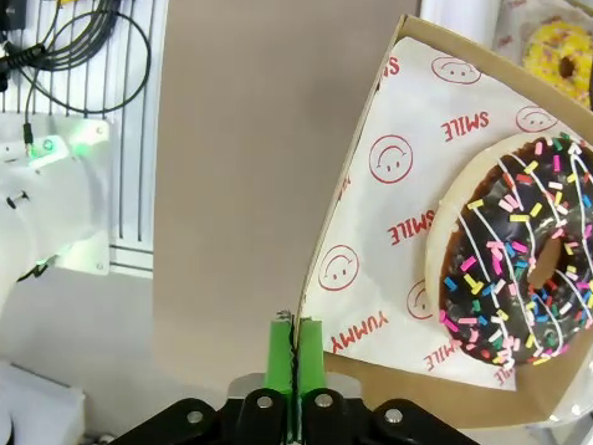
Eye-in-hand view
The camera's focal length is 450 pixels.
From the lens, the yellow-iced donut at <557, 51> is about 14.4 in away.
The image puts the surface at <478, 82> at a depth of 7.3 in.
Comparing the surface at <86, 264> and the surface at <422, 75>, the more distant object is the surface at <86, 264>.
